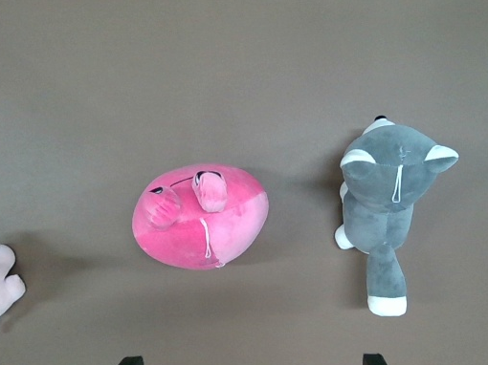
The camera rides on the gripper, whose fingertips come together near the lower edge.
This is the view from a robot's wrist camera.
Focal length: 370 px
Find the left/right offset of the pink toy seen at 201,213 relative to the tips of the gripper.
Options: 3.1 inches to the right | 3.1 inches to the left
3.1 inches to the left
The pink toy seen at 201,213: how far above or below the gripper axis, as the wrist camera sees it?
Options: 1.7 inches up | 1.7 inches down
1.7 inches up
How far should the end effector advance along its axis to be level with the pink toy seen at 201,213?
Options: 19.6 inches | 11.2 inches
11.2 inches
